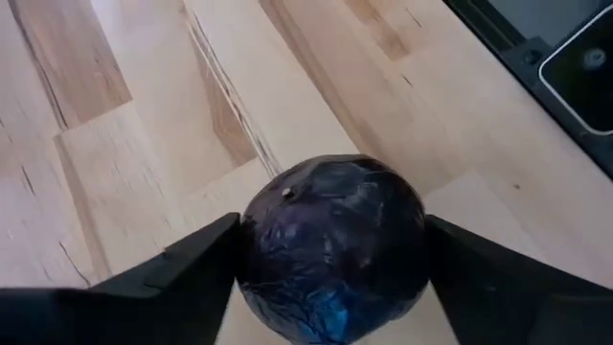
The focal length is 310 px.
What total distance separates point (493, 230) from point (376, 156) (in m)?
0.060

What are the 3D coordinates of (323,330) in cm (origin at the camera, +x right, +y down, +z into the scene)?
(0.4, 4.0, 7.9)

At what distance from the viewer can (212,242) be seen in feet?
0.264

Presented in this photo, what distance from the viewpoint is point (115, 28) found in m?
0.175

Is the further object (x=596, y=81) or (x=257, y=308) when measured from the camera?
(x=596, y=81)

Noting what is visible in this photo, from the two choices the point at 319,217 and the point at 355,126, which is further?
the point at 355,126

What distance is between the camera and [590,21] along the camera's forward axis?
121mm

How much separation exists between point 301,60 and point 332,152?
0.180 ft

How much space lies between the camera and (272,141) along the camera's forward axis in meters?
0.150

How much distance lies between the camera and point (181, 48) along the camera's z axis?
169 millimetres

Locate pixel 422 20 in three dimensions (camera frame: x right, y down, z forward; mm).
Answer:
(63, -85, 169)

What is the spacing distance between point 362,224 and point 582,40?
12.3cm

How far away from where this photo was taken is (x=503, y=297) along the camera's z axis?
6.8 cm

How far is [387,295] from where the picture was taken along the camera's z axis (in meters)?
0.082

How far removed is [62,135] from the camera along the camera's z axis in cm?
15.5

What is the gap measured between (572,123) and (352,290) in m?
0.138

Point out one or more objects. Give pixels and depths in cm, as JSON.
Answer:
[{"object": "dark purple plum", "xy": [329, 251], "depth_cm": 8.0}]
